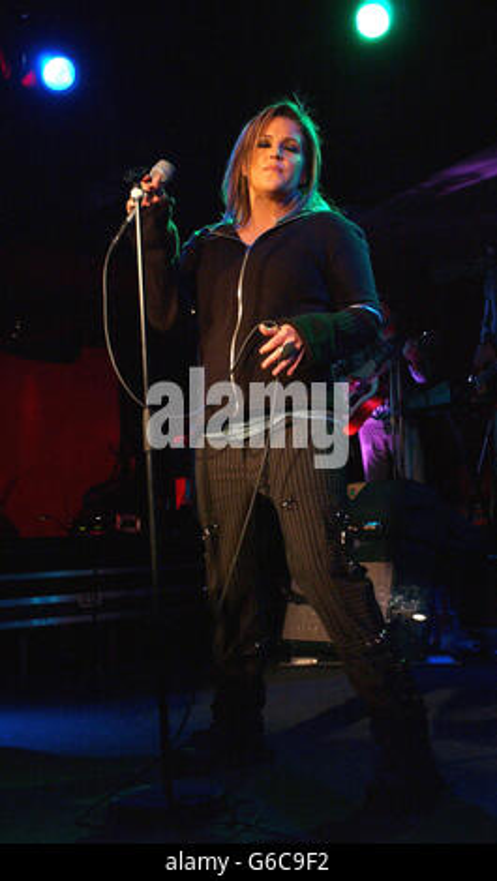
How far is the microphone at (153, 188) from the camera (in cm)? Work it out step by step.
Edges: (174, 166), (127, 216)
Actual size across the view ~ 17.1 cm
Size in the image = sqrt((174 - 127)**2 + (216 - 166)**2) = 69 px
Focal length ~ 910 px
Depth = focal length * actual size / size in the image = 910 * 17.1 / 69 = 225.5 cm
